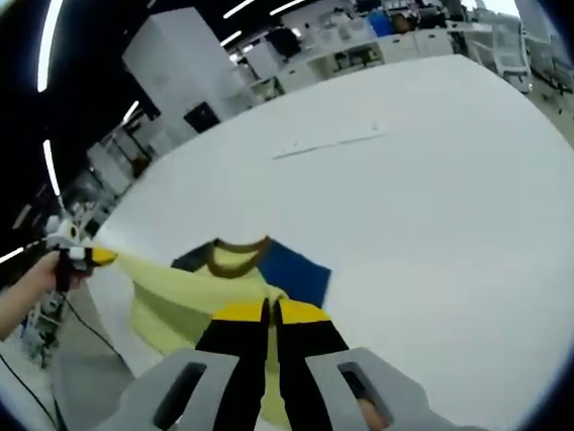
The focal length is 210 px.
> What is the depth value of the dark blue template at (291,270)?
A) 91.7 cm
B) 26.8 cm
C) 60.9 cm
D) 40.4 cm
B
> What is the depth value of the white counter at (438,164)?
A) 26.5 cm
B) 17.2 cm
A
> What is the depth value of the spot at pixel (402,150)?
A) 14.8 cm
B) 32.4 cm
B
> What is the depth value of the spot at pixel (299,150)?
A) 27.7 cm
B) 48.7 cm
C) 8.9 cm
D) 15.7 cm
B
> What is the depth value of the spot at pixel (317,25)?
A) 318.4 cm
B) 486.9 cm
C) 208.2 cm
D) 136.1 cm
B
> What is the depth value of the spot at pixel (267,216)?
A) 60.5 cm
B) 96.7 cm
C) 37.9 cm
C
